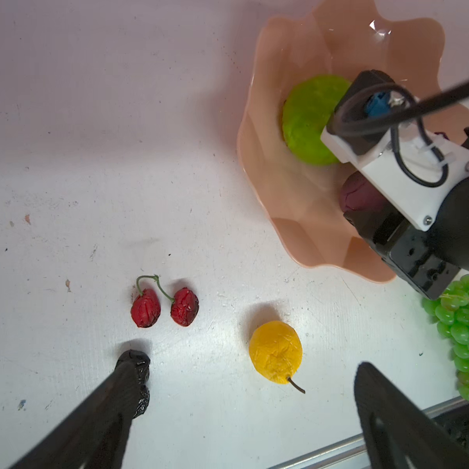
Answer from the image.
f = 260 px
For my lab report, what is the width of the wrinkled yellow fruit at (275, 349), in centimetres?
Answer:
5.2
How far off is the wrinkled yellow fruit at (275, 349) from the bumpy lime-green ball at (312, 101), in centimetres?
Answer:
21.3
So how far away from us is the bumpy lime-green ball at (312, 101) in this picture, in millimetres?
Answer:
225
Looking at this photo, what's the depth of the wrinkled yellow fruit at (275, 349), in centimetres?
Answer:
25.1
